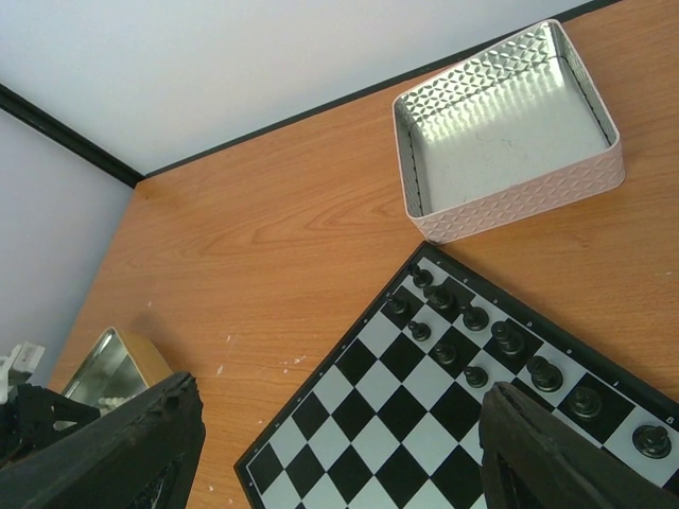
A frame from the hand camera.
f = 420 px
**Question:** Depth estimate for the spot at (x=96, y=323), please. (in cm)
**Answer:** 69.9cm

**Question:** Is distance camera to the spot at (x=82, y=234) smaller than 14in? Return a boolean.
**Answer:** False

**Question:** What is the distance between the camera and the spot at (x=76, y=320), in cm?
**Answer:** 74.2cm

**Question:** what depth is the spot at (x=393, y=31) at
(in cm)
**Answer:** 52.1cm

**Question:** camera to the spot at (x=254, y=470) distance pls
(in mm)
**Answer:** 378mm

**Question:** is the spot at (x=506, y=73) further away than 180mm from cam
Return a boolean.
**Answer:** True

